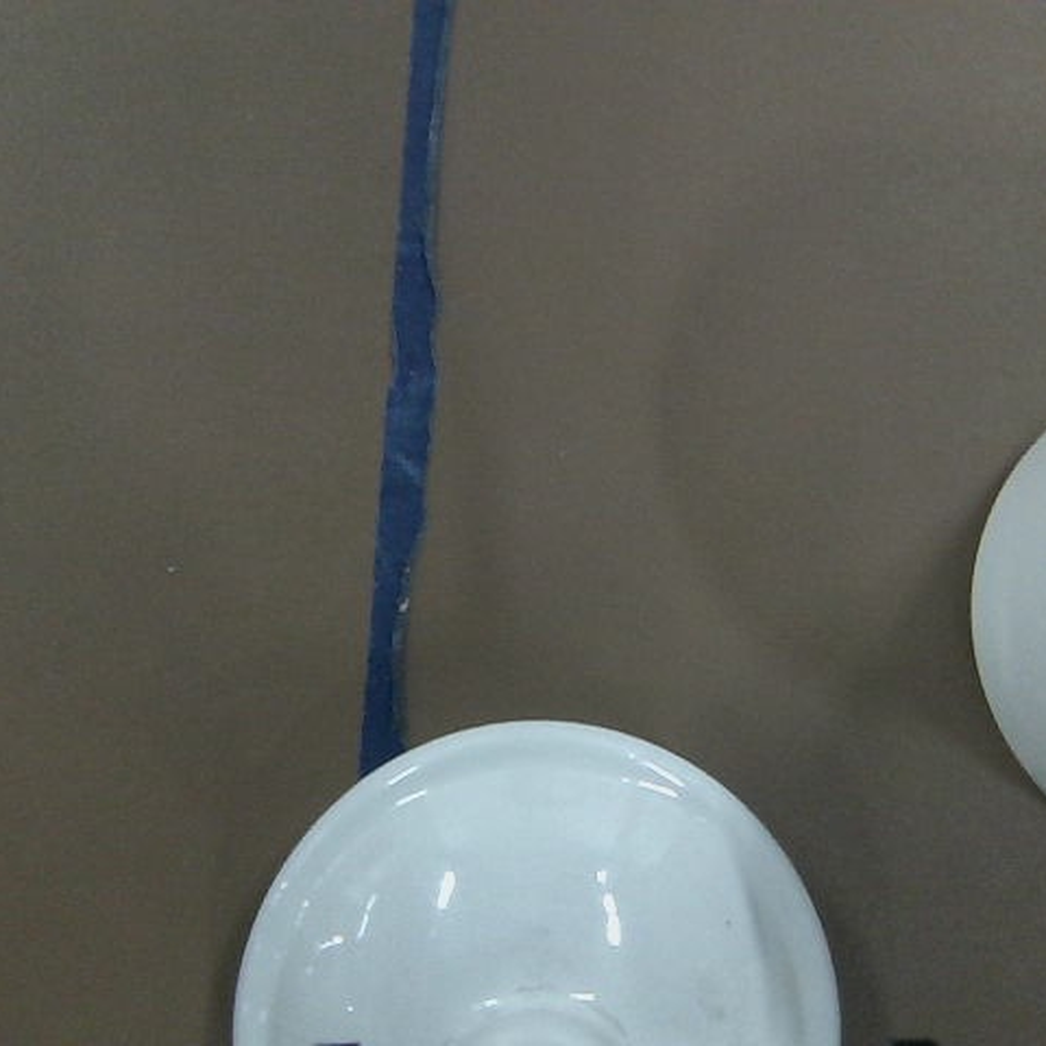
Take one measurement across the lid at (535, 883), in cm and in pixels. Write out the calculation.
Physical size: about 9.4 cm
Endpoints: (273, 883), (800, 883)
Apparent size = 800 - 273 = 527 px
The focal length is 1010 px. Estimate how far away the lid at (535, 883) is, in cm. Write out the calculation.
Depth = focal length * physical size / apparent size = 1010 * 9.4 / 527 = 18.0 cm
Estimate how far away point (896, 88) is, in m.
0.207
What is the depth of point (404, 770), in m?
0.181
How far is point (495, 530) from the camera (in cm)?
20.0
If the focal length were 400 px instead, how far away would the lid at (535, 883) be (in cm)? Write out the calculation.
Depth = focal length * physical size / apparent size = 400 * 9.4 / 527 = 7.1 cm
